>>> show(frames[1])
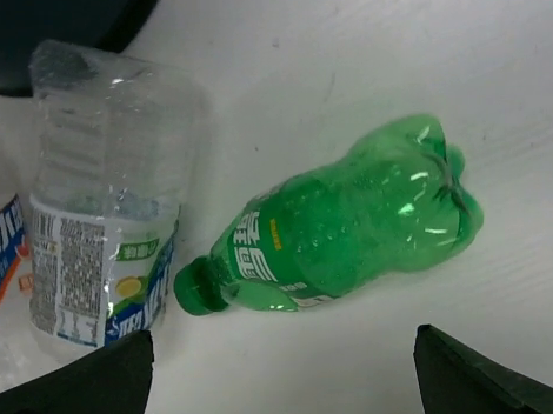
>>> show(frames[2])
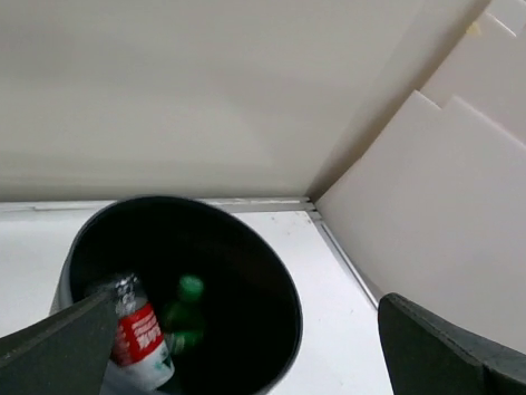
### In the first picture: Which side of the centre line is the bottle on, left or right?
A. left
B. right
B

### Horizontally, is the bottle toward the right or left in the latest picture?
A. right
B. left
B

